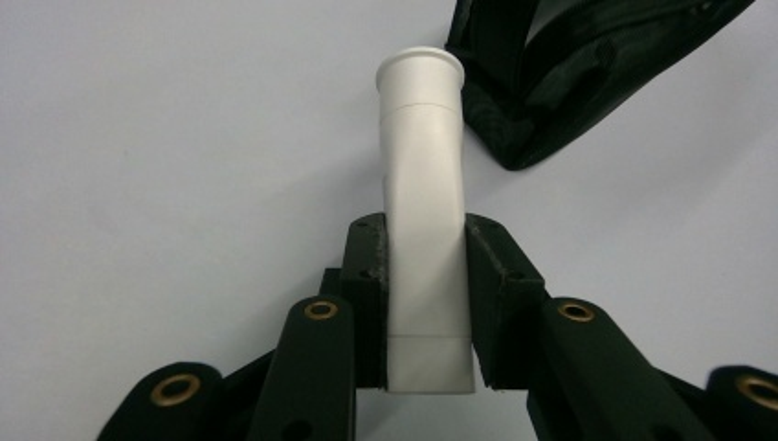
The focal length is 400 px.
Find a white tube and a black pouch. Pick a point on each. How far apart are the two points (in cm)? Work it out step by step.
White tube: pixel (422, 212), depth ≈ 9.8 cm
Black pouch: pixel (567, 74), depth ≈ 13.1 cm
Offset in the image plane ≈ 6.9 cm
Depth offset = 13.1 - 9.8 = 3.3 cm
Straight-line distance = √(offset in the image plane² + depth offset²) = √(6.9² + 3.3²) = 7.6 cm
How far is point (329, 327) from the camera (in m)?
0.067
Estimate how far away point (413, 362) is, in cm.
8.7
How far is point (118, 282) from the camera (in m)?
0.131
